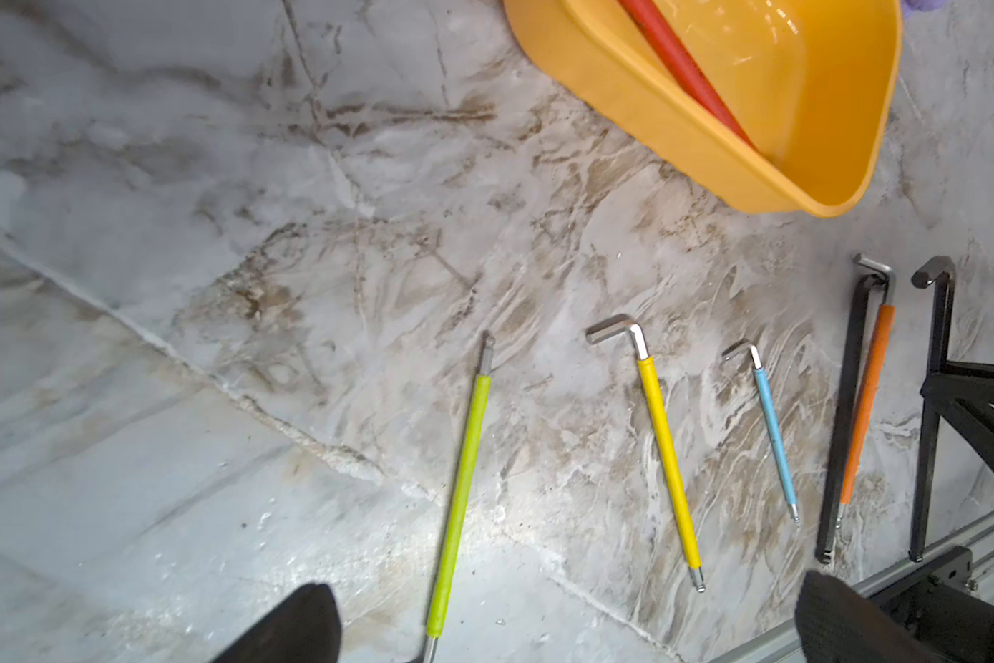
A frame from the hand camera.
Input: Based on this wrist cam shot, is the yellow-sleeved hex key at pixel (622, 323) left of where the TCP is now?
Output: no
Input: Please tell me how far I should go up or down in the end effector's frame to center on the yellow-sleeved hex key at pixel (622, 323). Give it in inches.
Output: The up/down offset of the yellow-sleeved hex key at pixel (622, 323) from the tool axis, in the gripper frame, is 1.4 inches down.
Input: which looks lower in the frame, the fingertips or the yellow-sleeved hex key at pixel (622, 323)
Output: The fingertips are lower in the frame.
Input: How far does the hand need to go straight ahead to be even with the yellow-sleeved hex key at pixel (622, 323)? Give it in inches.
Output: The yellow-sleeved hex key at pixel (622, 323) is 7.5 inches ahead.
